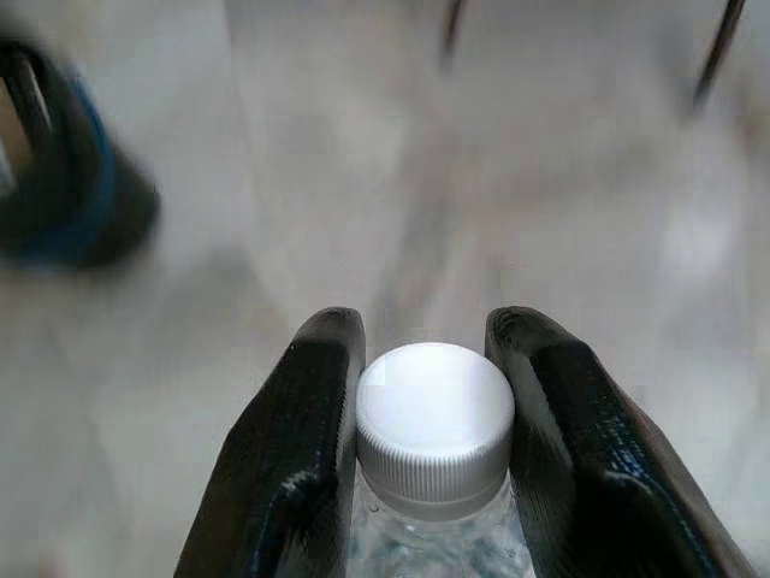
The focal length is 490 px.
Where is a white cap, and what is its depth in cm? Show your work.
Pixel: (434, 410)
Edge pixels: (434, 343), (434, 520)
Span in pixels = 520 - 343 = 177 px
True span ≈ 3.0 cm
Distance = focal length × true span / span in pixels = 490 × 3.0 / 177 = 8.3 cm
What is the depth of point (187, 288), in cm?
83.1
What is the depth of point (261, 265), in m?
0.820
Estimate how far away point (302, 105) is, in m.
0.909
